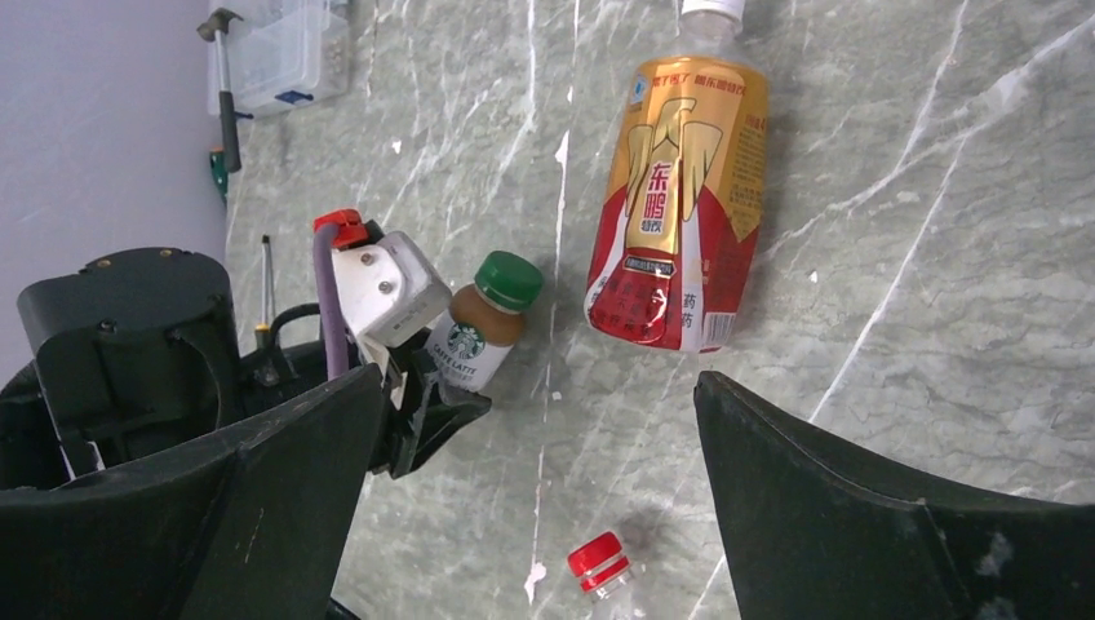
In this frame rotated by 180 degrees, is the green cap at pixel 508,277 to the right or left of the bottle at pixel 674,246?
right

A curtain drawn sideways across the camera's view hides the green cap at pixel 508,277 sooner than the bottle at pixel 674,246. Was it drawn from the left or right?
left

